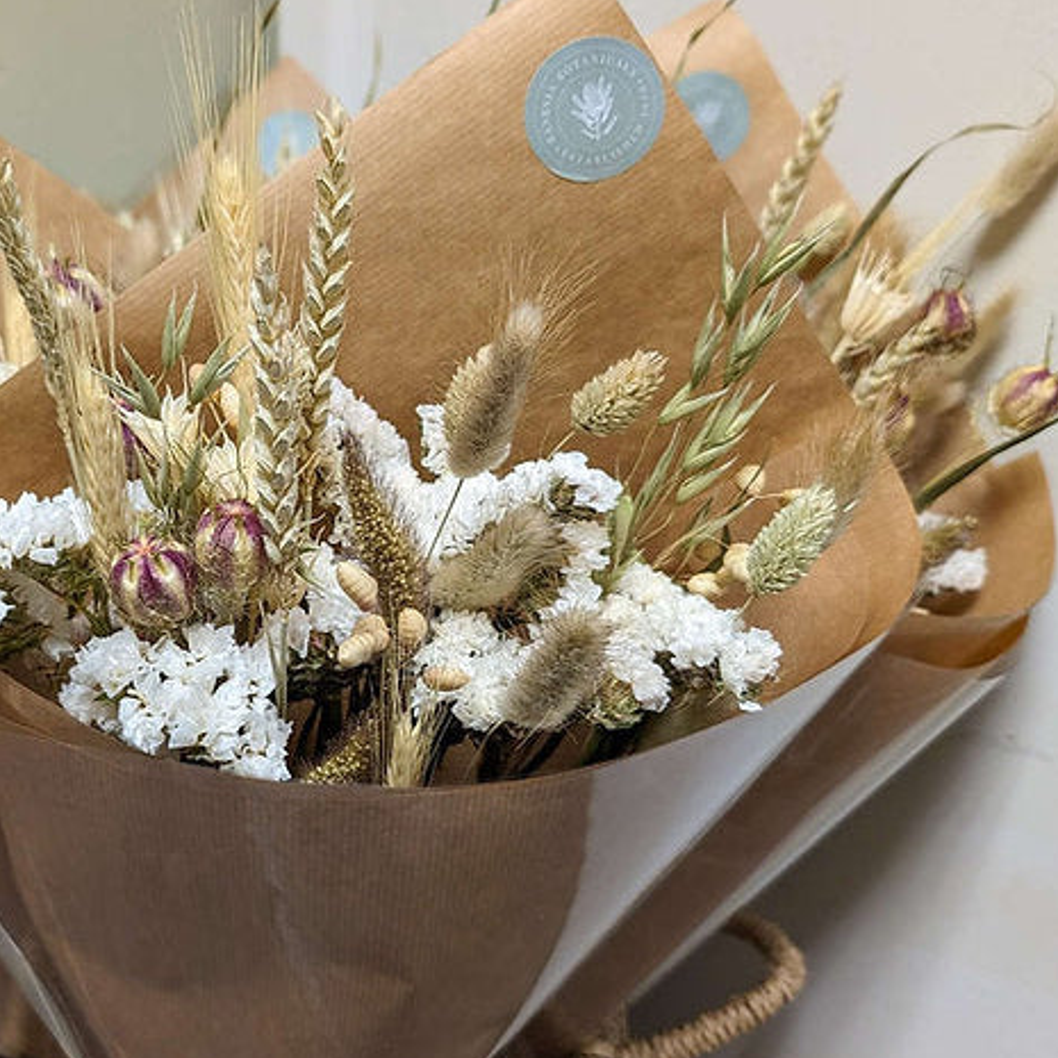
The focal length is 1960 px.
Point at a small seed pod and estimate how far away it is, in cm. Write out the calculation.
Location: (153, 583)
Edge pixels: (137, 538), (167, 624)
Apparent size = √((167 - 137)² + (624 - 538)²) = 91 px
Actual size ≈ 2.3 cm
Distance = focal length · actual size / apparent size = 1960 · 2.3 / 91 = 49.5 cm
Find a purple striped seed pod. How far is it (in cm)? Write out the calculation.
Location: (230, 547)
Edge pixels: (228, 501), (235, 592)
Apparent size = √((235 - 228)² + (592 - 501)²) = 91 px
Actual size ≈ 2.3 cm
Distance = focal length · actual size / apparent size = 1960 · 2.3 / 91 = 49.5 cm
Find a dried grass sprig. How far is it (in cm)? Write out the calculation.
Location: (328, 280)
Edge pixels: (310, 503), (337, 103)
Apparent size = √((337 - 310)² + (503 - 103)²) = 401 px
Actual size ≈ 9.7 cm
Distance = focal length · actual size / apparent size = 1960 · 9.7 / 401 = 47.4 cm
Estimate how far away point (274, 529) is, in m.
0.49
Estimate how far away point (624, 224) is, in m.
0.58
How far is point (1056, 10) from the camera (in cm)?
66.0
